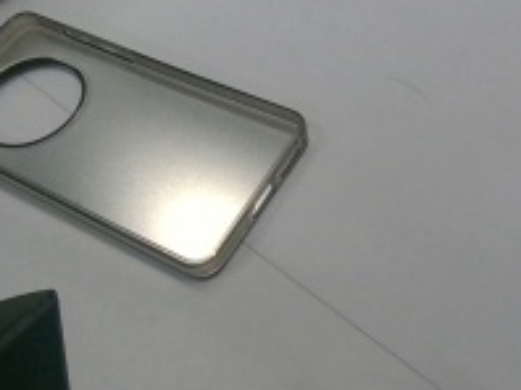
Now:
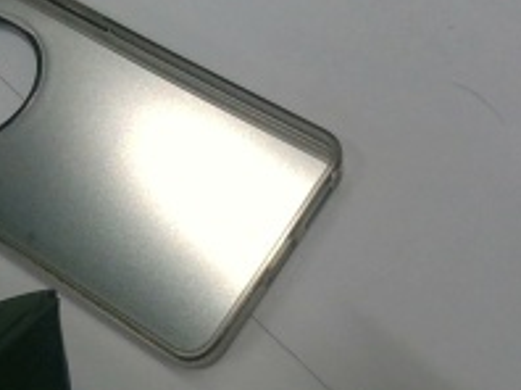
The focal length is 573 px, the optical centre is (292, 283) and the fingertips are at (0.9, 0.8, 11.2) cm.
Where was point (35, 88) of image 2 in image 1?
[80, 105]
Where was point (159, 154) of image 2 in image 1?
[170, 140]
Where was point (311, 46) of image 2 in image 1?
[282, 59]
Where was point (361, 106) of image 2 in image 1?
[319, 95]
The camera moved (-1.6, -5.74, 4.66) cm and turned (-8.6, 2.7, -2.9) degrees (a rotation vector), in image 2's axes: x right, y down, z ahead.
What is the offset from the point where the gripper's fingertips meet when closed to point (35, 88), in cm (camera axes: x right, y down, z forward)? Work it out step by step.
Same point in image 1: (80, 105)
Lens distortion: small
Without the rotation = (80, 105) rotated by (8.6, -2.7, 2.9) degrees = (46, -12)
Shift in y = -12 − 88 = -100 px
Pixels from centre = -12 − 283 = -295 px
Depth = (focal length × move down − pixels from centre × move ahead) / shift = (573 × (-5.74) − (-295) × 4.66) / (-100) = (-3289.02 − (-1374.7)) / (-100) = -1914.32 / (-100) = 19.1 cm
Right of the camera = (x − centre x) × depth / focal length = (35 − 292) × 19.1 / 573 = -8.6 cm
Down from the camera = (y − centre y) × depth / focal length = (88 − 283) × 19.1 / 573 = -6.5 cm
From the fingertips = (right, down, depth) − fingertips = (-8.6, -6.5, 19.1) − (0.9, 0.8, 11.2) = (-9.5, -7.3, 7.9) cm
Between the fingers? no
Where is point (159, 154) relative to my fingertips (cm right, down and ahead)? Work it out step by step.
Same point in image 1: (170, 140)
Lens distortion: small
Without the rotation = (170, 140) rotated by (8.6, -2.7, 2.9) degrees = (144, 35)
Shift in y = 35 − 154 = -119 px
Pixels from centre = 35 − 283 = -248 px
Depth = (focal length × move down − pixels from centre × move ahead) / shift = (573 × (-5.74) − (-248) × 4.66) / (-119) = (-3289.02 − (-1155.68)) / (-119) = -2133.34 / (-119) = 17.9 cm
Right of the camera = (x − centre x) × depth / focal length = (159 − 292) × 17.9 / 573 = -4.2 cm
Down from the camera = (y − centre y) × depth / focal length = (154 − 283) × 17.9 / 573 = -4.0 cm
From the fingertips = (right, down, depth) − fingertips = (-4.2, -4.0, 17.9) − (0.9, 0.8, 11.2) = (-5.1, -4.8, 6.7) cm
Between the fingers? no
